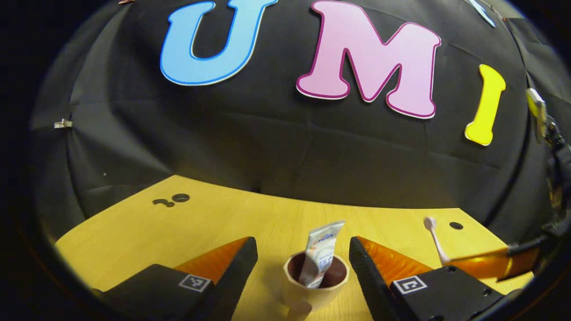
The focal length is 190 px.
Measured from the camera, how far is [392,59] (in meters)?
0.301

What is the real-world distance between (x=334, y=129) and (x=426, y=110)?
233 mm

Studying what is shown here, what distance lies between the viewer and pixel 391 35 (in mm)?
276

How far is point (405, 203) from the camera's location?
0.461m

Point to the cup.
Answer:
(315, 286)

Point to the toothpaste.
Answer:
(321, 253)

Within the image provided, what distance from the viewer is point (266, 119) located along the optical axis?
1.356ft

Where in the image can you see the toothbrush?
[434,238]

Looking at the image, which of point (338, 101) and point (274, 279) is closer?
point (274, 279)

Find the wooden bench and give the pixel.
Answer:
(137, 235)

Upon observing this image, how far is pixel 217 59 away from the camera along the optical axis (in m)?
0.353

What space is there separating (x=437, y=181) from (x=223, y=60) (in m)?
0.675

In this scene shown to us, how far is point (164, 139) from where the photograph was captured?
0.464 metres

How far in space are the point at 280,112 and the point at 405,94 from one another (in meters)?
0.288

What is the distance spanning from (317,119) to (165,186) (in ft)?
1.578

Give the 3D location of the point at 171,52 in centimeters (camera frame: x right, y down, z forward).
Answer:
(-31.3, -31.7, 34.5)

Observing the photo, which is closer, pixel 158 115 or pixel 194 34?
pixel 194 34

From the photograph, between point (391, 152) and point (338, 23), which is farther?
point (391, 152)

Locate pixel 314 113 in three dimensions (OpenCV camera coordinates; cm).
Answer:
(6.3, -11.6, 39.2)

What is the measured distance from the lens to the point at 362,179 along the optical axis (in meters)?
0.444

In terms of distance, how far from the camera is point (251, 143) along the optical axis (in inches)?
17.70
